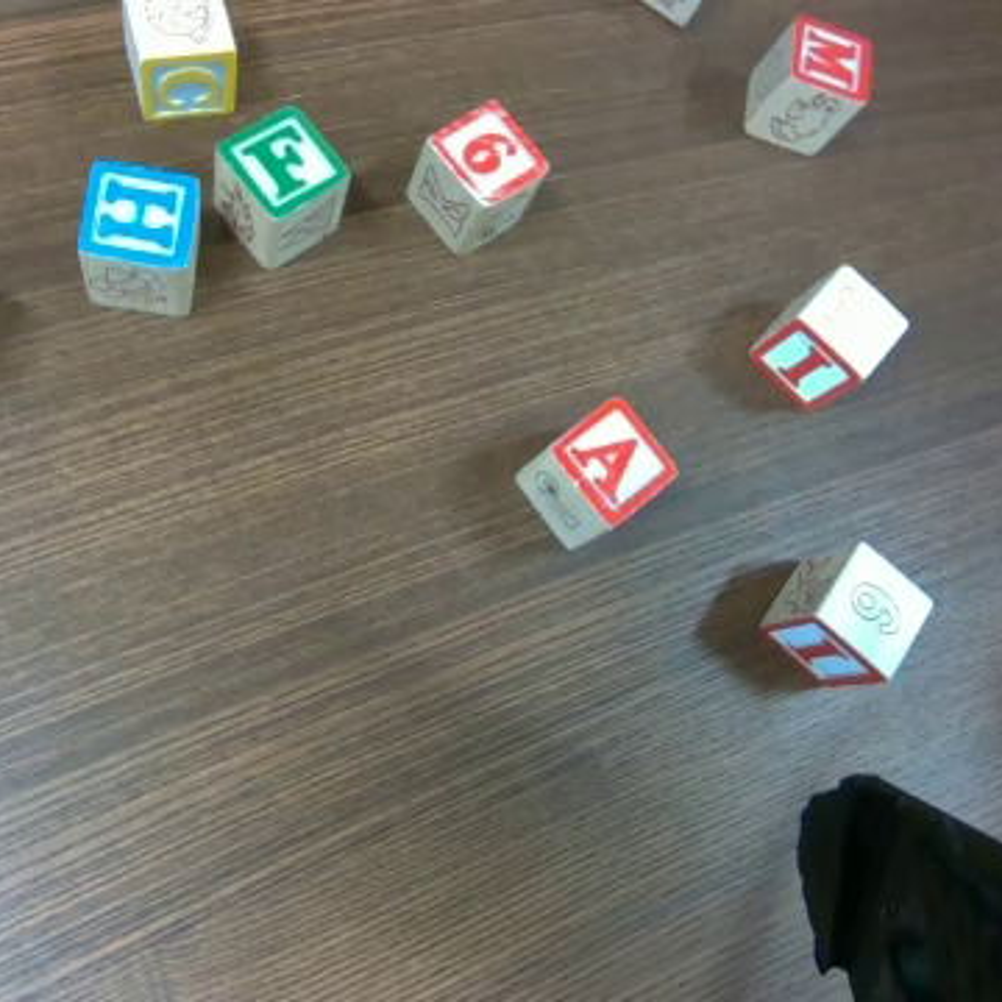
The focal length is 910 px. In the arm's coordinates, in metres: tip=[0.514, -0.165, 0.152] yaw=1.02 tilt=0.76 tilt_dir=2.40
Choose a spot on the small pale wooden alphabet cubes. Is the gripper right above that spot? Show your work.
Small pale wooden alphabet cubes: pixel (613, 471)
Where the gripper would land: (282, 791)
Gap right in the picture ≈ 0.089 m
Gap up in the picture ≈ 0.089 m
Picture right, in the arm's axes = (cos(yaw), sin(yaw)) = (cos(1.02), sin(1.02)) = (0.523, 0.852)
Picture up, in the arm's axes = (-sin(yaw), cos(yaw)) = (-0.852, 0.523)
Move = gap right × picture right + gap up × picture up = 0.089 × (0.523, 0.852) + 0.089 × (-0.852, 0.523) = (-0.029, 0.122) m
New position = tip + move = (0.514, -0.165) + (-0.029, 0.122) = (0.485, -0.043) m
Length of the move = √((-0.029)² + 0.122²) = 0.125 m
Lined up (within 0.02 m)? 0.125 ≥ 0.02, so no
